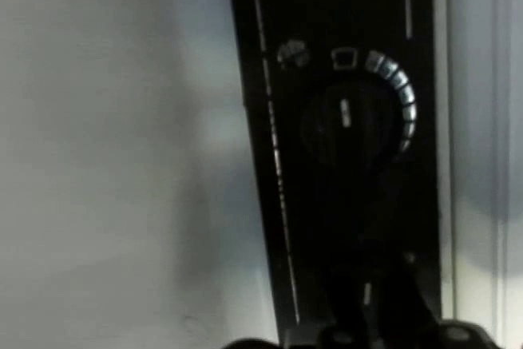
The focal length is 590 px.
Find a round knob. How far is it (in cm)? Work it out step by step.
Position in the image: (348, 120)
Edge pixels: (301, 127), (394, 127)
Span in pixels = 394 - 301 = 93 px
Physical span ≈ 2.4 cm
Distance from the camera = focal length × physical span / span in pixels = 590 × 2.4 / 93 = 15.2 cm
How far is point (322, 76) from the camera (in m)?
0.151
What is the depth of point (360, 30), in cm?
14.7
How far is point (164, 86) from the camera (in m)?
0.143
